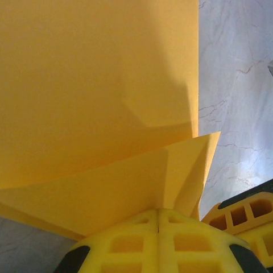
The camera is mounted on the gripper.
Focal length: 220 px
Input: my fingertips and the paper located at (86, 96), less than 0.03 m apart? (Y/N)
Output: N
